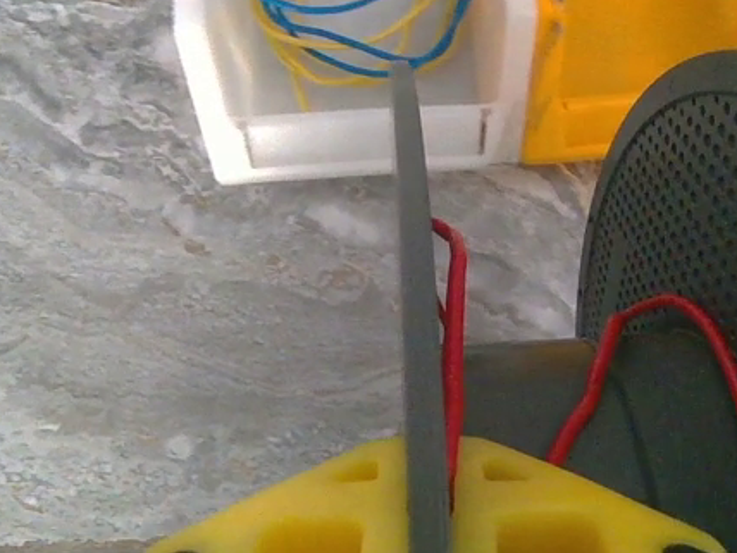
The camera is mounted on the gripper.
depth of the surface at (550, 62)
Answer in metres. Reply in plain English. Relative to the camera, the surface at (550, 62) sits at a depth of 0.23 metres.
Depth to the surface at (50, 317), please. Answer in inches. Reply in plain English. The surface at (50, 317) has a depth from the camera of 12 inches.
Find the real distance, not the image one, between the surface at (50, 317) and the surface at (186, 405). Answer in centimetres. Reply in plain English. The real-world distance between the surface at (50, 317) and the surface at (186, 405) is approximately 7 centimetres.
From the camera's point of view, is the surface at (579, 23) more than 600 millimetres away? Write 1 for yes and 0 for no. 0
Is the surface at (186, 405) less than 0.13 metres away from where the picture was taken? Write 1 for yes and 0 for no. 0
